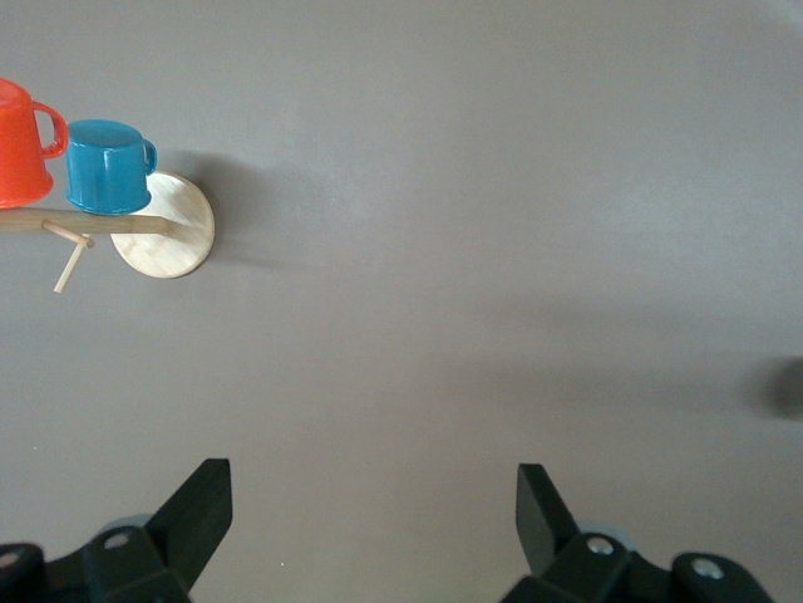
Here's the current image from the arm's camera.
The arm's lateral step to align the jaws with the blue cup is 10.4 in left.
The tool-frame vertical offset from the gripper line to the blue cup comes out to 6.9 in up.
